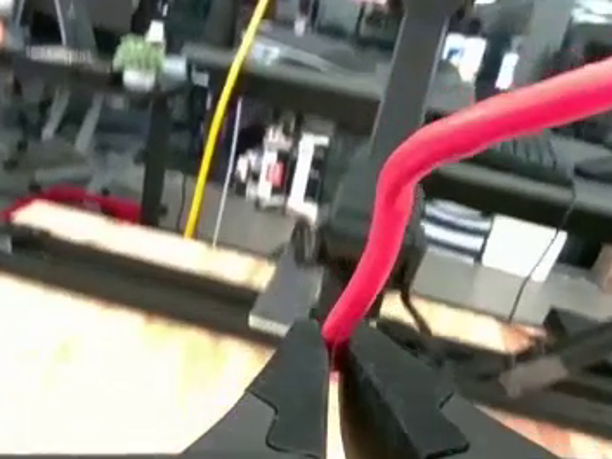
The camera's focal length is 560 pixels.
pixel column 538, row 302 distance from viewpoint ... 2.79 metres
viewer distance to pixel column 309, row 96 ... 0.86 metres
pixel column 493, row 239 depth estimate ... 3.12 metres
farther of pixel column 446, row 226 and pixel column 70, row 38 ... pixel column 446, row 226
depth reading for pixel column 463, row 404 ... 0.07 metres
camera range to pixel column 210, row 14 ... 0.92 metres
